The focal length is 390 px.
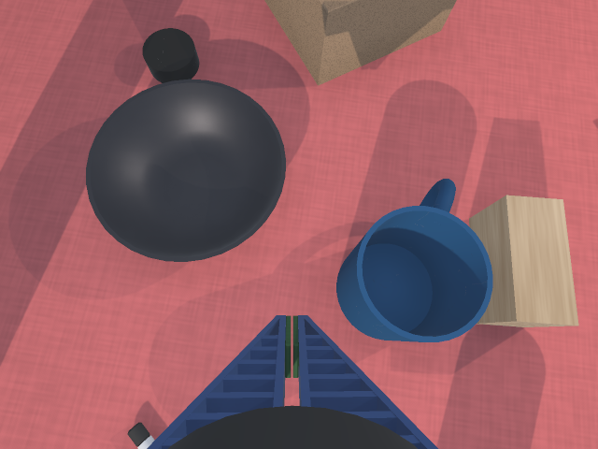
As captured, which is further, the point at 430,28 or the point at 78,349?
the point at 430,28

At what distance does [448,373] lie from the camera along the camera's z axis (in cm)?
28.0

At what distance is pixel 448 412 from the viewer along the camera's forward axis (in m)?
0.273

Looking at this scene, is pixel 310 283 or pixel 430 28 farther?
pixel 430 28

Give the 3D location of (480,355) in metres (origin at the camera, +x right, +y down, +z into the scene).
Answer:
(0.133, 0.096, 0.285)

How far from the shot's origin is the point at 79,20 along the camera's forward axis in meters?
0.352

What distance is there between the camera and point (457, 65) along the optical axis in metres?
0.353

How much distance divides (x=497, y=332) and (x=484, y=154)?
14.5 cm

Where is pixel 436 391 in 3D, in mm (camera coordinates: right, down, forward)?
(98, 118, 277)

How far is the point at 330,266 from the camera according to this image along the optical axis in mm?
299

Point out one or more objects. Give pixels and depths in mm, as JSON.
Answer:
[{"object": "block", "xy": [527, 263], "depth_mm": 248}, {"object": "bowl", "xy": [186, 170], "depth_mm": 311}, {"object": "mug", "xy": [417, 274], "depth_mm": 295}, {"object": "cap", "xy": [171, 55], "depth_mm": 323}]

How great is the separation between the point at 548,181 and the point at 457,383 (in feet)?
0.600

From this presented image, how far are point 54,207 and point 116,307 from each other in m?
0.095

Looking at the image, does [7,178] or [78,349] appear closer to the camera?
[78,349]

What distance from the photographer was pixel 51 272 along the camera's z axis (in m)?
0.290

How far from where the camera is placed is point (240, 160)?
12.35 inches

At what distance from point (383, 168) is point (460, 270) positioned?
0.368 ft

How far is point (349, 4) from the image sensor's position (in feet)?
0.875
